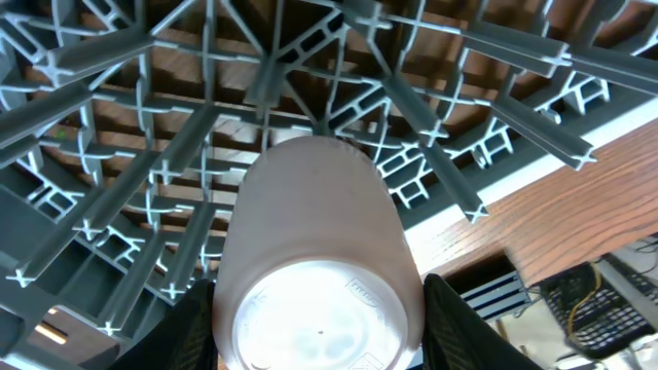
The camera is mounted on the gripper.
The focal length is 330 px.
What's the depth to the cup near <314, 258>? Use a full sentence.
The cup near <314, 258> lies at roughly 7.2 centimetres from the camera.

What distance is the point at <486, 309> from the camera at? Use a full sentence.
The z-distance from the camera to the point at <486, 309> is 32.5 centimetres.

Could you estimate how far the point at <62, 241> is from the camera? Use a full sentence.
From the viewpoint of this photo, the point at <62, 241> is 19.2 centimetres away.

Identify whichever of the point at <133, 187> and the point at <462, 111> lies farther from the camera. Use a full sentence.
Measured from the camera, the farther of the point at <133, 187> and the point at <462, 111> is the point at <462, 111>.

